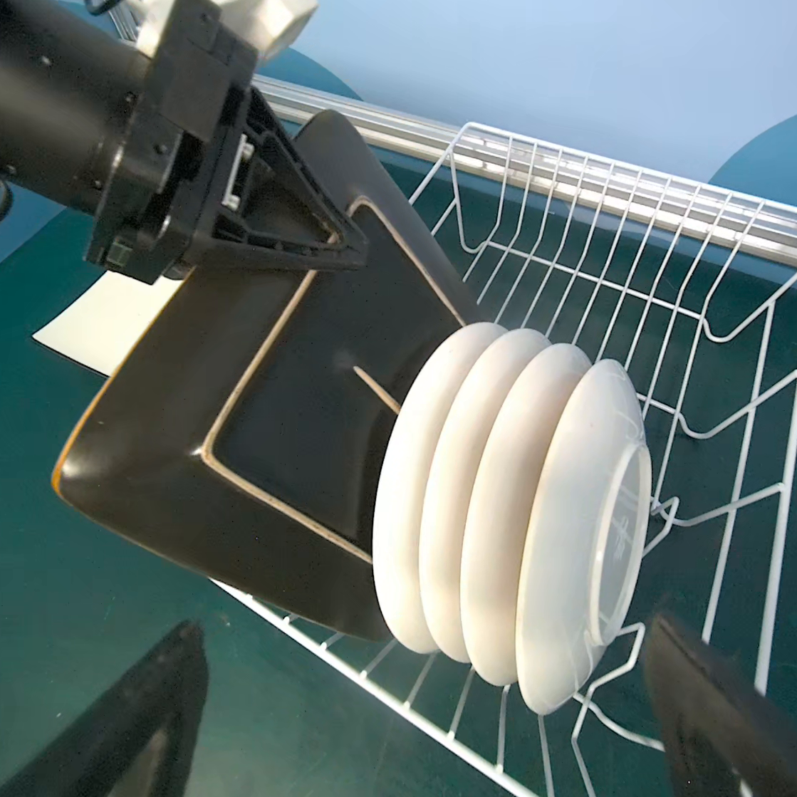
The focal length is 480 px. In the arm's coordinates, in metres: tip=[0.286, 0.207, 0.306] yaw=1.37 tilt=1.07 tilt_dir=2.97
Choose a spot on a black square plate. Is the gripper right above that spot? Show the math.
Black square plate: pixel (275, 434)
Where the gripper would land: (435, 697)
Gap right in the picture ≈ -0.059 m
Gap up in the picture ≈ 0.079 m
Picture right, in the arm's axes = (cos(yaw), sin(yaw)) = (cos(1.37), sin(1.37)) = (0.199, 0.980)
Picture up, in the arm's axes = (-sin(yaw), cos(yaw)) = (-0.980, 0.199)
Move = gap right · picture right + gap up · picture up = -0.059 · (0.199, 0.980) + 0.079 · (-0.980, 0.199) = (-0.089, -0.042) m
Target = tip + move = (0.286, 0.207) + (-0.089, -0.042) = (0.197, 0.165) m
Length of the move = √((-0.089)² + (-0.042)²) = 0.098 m
Lined up (within 0.02 m)? 0.098 ≥ 0.02, so no
